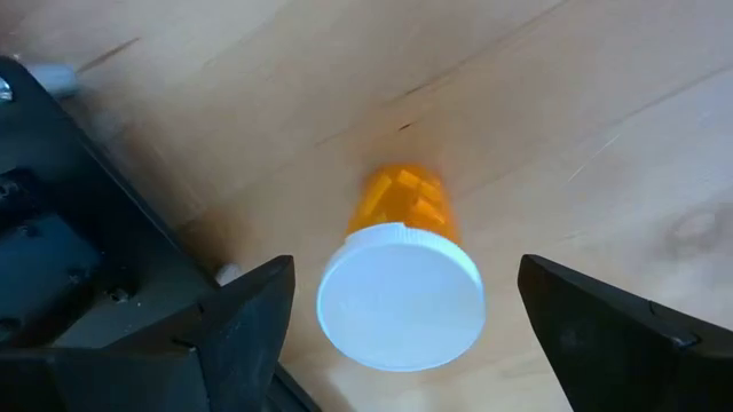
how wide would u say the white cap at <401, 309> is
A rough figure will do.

~4 cm

